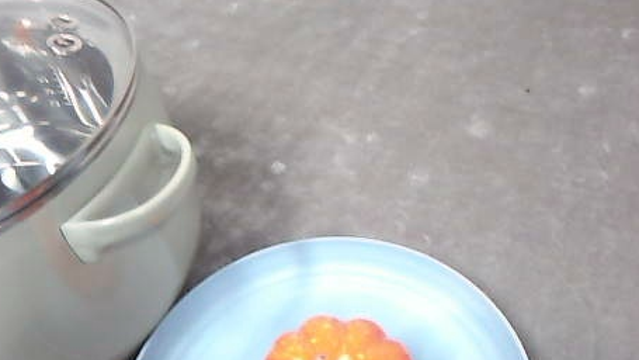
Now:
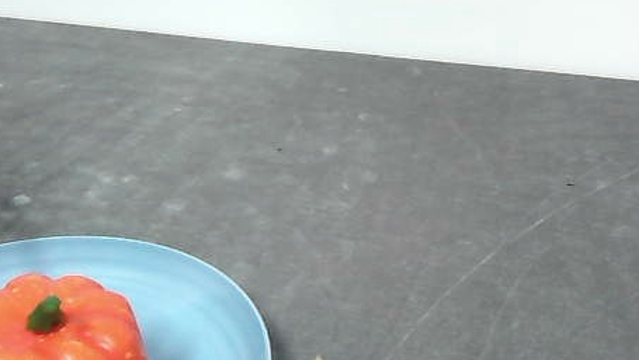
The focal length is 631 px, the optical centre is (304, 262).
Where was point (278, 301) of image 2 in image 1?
[534, 308]
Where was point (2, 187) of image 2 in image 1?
[258, 151]
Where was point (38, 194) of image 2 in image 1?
[291, 160]
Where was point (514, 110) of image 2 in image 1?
out of view
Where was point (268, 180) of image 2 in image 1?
[517, 138]
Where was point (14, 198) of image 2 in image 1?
[271, 166]
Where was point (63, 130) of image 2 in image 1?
[302, 69]
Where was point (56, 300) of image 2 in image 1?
out of view
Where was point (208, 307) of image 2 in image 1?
[467, 321]
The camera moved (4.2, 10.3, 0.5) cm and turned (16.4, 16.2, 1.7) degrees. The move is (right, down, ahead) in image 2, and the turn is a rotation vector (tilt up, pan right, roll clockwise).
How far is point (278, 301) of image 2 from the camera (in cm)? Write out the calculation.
Same point in image 1: (534, 308)
Lens distortion: small
Corrected for the turn = (534, 308) rotated by (-16.4, -16.2, -1.7) degrees = (357, 487)
Disparity in y = 487 - 301 = 186 px
Pixels from centre = 487 - 262 = 225 px
Depth = (focal length * move down - pixels from centre * move ahead) / disparity = (631 * 10.3 - 225 * 0.5) / 186 = (6499.3 - 112.5) / 186 = 6386.8 / 186 = 34.3 cm
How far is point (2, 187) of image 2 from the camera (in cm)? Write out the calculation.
Same point in image 1: (258, 151)
Lens distortion: small
Corrected for the turn = (258, 151) rotated by (-16.4, -16.2, -1.7) degrees = (69, 337)
Disparity in y = 337 - 187 = 150 px
Pixels from centre = 337 - 262 = 75 px
Depth = (focal length * move down - pixels from centre * move ahead) / disparity = (631 * 10.3 - 75 * 0.5) / 150 = (6499.3 - 37.5) / 150 = 6461.8 / 150 = 43.1 cm
